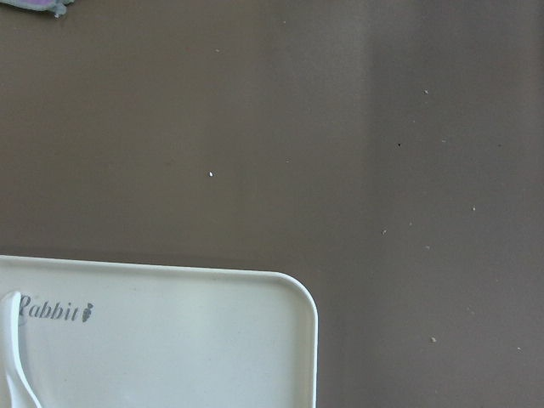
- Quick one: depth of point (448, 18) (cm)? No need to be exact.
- The camera is 30 cm from point (448, 18).
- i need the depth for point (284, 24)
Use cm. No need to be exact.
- It's roughly 32 cm from the lens.
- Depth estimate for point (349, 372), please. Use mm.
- It's roughly 296 mm from the lens.
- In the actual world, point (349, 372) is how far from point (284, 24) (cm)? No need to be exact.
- Somewhere around 28 cm.
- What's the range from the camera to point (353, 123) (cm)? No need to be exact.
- Roughly 30 cm from the viewpoint.
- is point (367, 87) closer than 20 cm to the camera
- no
